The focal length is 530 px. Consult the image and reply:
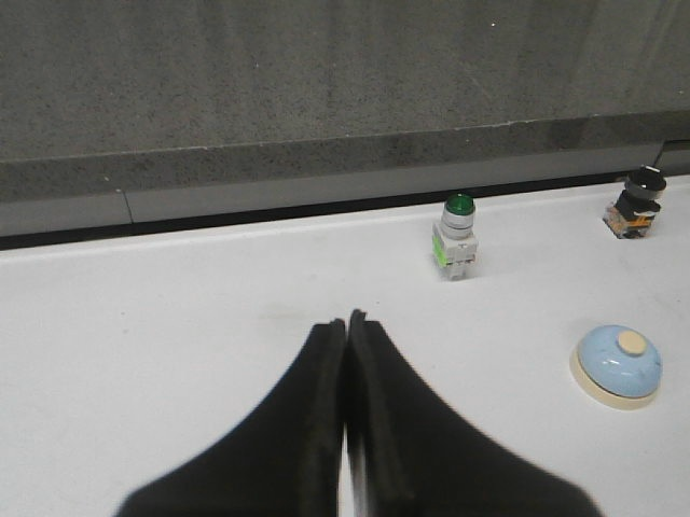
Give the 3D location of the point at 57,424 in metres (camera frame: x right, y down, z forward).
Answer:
(-0.203, 0.134, 0.376)

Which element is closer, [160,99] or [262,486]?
[262,486]

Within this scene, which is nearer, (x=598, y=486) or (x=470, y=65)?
(x=598, y=486)

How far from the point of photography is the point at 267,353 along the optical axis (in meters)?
0.427

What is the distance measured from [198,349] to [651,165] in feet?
1.793

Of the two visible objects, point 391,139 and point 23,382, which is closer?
point 23,382

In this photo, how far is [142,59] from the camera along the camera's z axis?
1.904 feet

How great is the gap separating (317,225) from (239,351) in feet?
0.547

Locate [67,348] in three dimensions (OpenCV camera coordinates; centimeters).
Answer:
(-22.1, 9.1, 42.4)

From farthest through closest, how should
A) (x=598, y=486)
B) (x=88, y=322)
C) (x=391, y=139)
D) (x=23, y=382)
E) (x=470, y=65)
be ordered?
1. (x=470, y=65)
2. (x=391, y=139)
3. (x=88, y=322)
4. (x=23, y=382)
5. (x=598, y=486)

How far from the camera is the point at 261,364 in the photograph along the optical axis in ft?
1.376

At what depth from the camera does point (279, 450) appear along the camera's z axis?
0.227ft

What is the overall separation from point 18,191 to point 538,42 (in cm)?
59.2

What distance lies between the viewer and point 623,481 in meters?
0.357

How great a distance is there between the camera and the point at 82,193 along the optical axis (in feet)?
1.566

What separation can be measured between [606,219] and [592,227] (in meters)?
0.021

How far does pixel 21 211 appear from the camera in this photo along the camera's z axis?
484 mm

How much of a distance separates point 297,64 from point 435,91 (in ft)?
0.534

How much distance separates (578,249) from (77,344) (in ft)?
1.519

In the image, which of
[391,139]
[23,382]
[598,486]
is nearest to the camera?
[598,486]

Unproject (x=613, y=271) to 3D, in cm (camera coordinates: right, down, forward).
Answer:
(25.4, 3.6, 50.5)

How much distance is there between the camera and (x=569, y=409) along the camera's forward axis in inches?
15.60

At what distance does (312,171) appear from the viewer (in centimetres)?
51.2
